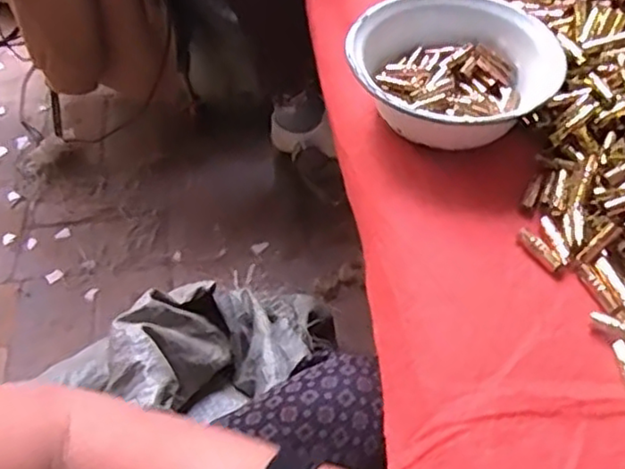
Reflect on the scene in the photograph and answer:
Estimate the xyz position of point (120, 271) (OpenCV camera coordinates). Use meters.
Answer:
(-0.299, 0.056, 1.054)

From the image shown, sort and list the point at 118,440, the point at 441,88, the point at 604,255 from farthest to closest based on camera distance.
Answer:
1. the point at 441,88
2. the point at 604,255
3. the point at 118,440

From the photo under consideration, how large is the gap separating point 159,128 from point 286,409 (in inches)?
34.72

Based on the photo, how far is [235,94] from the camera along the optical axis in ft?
4.086

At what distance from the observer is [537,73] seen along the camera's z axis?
56.1 centimetres

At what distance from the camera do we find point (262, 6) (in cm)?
113.1

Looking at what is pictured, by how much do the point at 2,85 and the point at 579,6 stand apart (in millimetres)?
1154

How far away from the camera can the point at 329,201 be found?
1.106 meters

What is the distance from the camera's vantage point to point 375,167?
1.818ft

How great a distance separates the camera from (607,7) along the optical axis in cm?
58.6

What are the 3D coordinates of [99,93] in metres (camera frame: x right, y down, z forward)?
(-0.360, -0.241, 1.134)

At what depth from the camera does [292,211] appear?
112.1 cm

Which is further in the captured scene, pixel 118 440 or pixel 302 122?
pixel 302 122

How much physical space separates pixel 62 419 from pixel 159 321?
0.405 meters

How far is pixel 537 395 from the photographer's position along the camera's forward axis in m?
0.406

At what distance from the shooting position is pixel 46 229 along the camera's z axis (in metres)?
1.114

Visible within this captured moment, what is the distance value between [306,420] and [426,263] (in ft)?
0.454

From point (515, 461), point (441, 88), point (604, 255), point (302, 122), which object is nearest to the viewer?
point (515, 461)

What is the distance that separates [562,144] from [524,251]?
0.114 m

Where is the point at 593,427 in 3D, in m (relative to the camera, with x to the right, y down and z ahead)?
(0.170, 0.116, 0.396)

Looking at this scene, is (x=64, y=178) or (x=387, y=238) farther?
(x=64, y=178)

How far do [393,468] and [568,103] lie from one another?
333 mm

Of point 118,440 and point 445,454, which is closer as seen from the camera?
point 118,440
